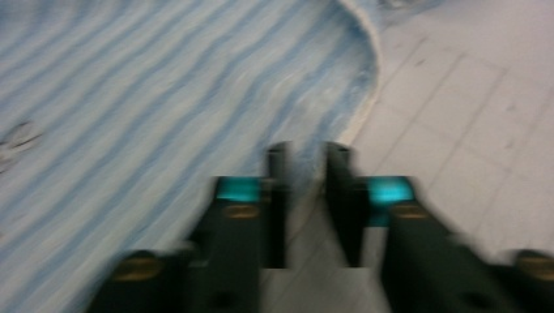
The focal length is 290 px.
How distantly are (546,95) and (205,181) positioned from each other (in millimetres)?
149

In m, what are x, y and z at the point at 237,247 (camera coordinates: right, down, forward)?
(-0.008, 0.019, 0.060)

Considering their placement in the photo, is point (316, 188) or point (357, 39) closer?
point (316, 188)

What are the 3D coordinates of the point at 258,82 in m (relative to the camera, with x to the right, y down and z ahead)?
(-0.009, -0.035, 0.137)

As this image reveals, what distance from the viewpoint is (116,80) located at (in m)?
0.147

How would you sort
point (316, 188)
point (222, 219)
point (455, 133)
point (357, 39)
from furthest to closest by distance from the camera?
point (357, 39)
point (455, 133)
point (316, 188)
point (222, 219)

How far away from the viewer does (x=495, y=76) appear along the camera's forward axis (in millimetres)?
128

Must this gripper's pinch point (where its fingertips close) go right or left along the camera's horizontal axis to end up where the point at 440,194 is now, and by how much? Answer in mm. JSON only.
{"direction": "right", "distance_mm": 52}

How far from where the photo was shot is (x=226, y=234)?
64 mm

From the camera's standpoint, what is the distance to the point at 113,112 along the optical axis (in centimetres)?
13.7

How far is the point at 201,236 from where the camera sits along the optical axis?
66 mm

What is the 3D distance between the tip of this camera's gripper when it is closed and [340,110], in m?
0.036

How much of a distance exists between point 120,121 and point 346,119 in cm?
10.5

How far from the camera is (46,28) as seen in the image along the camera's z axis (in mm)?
173

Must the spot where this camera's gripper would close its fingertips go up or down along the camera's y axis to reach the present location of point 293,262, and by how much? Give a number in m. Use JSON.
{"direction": "down", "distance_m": 0.031}

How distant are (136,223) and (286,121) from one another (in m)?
0.074

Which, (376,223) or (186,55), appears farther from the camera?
(186,55)

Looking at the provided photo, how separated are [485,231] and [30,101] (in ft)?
0.698

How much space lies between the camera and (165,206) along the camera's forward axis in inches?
4.42

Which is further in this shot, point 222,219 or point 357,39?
point 357,39

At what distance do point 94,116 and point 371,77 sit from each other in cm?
13.4

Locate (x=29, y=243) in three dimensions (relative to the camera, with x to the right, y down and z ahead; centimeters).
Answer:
(-9.7, 3.4, 11.0)

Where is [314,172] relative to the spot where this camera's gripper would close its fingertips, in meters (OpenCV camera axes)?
(0.004, -0.001, -0.016)

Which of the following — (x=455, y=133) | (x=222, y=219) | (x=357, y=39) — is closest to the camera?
(x=222, y=219)

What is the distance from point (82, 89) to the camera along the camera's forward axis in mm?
146

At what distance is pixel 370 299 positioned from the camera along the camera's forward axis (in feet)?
0.300

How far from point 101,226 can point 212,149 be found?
53mm
